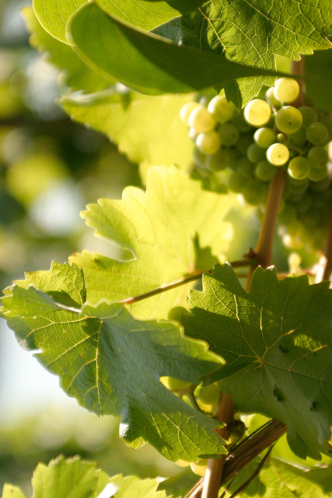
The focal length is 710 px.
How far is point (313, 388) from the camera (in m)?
0.301
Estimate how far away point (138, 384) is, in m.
0.310
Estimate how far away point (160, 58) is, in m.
0.276
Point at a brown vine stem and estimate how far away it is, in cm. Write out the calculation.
Position in the image: (182, 282)
Edges: (119, 302), (253, 259)
Apparent span = √((253 − 119)² + (302 − 259)²) = 141 px
True span ≈ 7.0 cm
Depth = focal length × true span ÷ apparent span = 710 × 7.0 ÷ 141 = 35.2 cm
